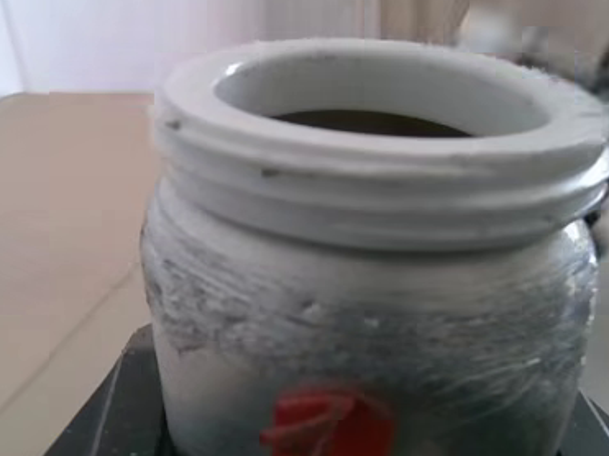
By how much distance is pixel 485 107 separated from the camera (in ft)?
0.223

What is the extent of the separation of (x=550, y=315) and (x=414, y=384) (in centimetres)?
1.4

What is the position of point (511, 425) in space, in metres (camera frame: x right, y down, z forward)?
(0.018, 0.018, 0.058)

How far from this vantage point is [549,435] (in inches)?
2.40

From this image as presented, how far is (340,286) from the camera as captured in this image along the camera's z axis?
0.176 feet

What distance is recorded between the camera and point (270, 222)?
54 millimetres

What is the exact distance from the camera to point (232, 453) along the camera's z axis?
0.058m

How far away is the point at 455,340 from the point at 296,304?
0.014 meters

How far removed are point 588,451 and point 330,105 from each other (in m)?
0.044

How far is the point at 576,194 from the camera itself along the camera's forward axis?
0.057m

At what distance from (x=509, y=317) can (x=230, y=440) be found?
0.027 meters

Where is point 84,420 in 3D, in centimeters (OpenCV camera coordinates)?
(-2.3, 2.0, 6.5)

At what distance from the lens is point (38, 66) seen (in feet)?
2.987

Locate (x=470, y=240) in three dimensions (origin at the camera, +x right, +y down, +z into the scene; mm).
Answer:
(13, 1, 54)

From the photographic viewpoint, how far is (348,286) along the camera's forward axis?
0.176 ft

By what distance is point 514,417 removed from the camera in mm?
58
